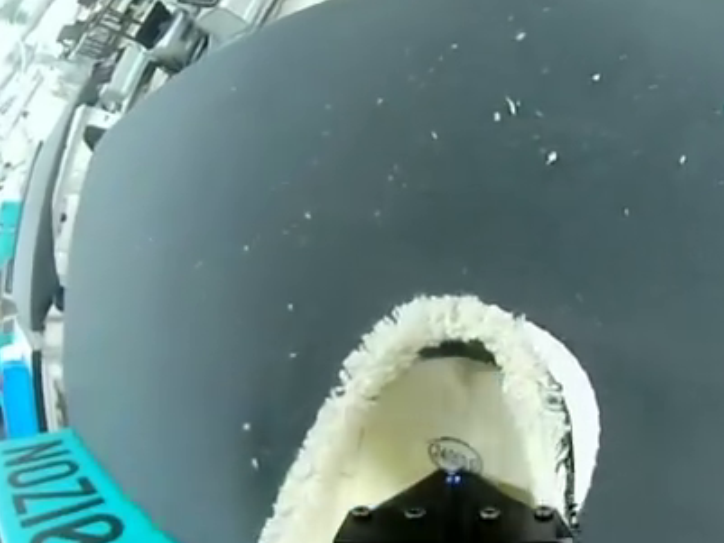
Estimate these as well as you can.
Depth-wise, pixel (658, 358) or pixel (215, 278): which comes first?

Pixel (658, 358)

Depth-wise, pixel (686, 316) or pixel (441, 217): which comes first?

Pixel (686, 316)

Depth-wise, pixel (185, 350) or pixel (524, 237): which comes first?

Pixel (524, 237)

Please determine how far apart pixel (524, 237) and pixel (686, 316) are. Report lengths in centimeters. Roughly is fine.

6 centimetres

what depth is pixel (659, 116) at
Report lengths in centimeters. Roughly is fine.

10 centimetres

